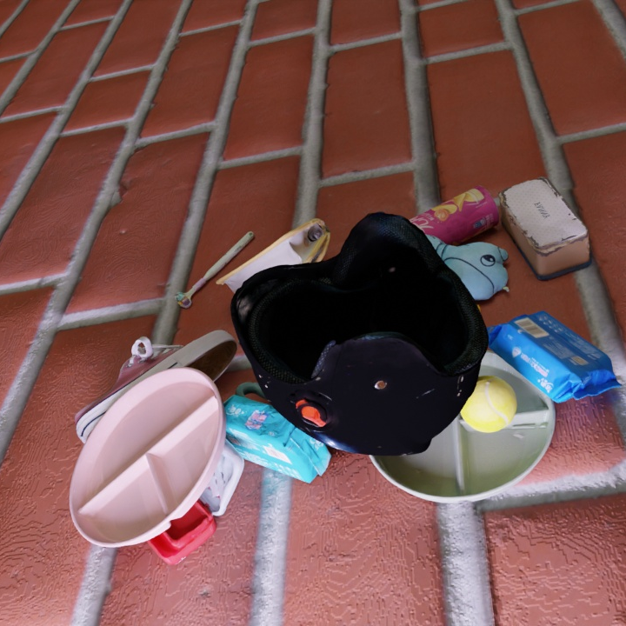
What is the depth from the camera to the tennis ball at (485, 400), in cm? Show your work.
Edges: (505, 381), (477, 431)
True size across the line of sight ≈ 6.6 cm
Size in the image = sqrt((505 - 477)^2 + (431 - 381)^2) = 57 px
Focal length ≈ 800 px
Distance from the camera = focal length * true size / size in the image = 800 * 6.6 / 57 = 92.6 cm
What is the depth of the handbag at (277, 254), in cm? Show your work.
Edges: (217, 284), (326, 225)
True size across the line of sight ≈ 18.9 cm
Size in the image = sqrt((326 - 217)^2 + (284 - 225)^2) = 124 px
Distance from the camera = focal length * true size / size in the image = 800 * 18.9 / 124 = 121.9 cm
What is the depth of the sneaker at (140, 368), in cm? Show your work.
Edges: (75, 416), (236, 340)
True size across the line of sight ≈ 24.2 cm
Size in the image = sqrt((236 - 75)^2 + (416 - 340)^2) = 178 px
Distance from the camera = focal length * true size / size in the image = 800 * 24.2 / 178 = 108.8 cm
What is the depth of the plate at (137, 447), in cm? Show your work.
Edges: (211, 380), (88, 542)
True size across the line of sight ≈ 24.1 cm
Size in the image = sqrt((211 - 88)^2 + (542 - 380)^2) = 203 px
Distance from the camera = focal length * true size / size in the image = 800 * 24.1 / 203 = 95.0 cm
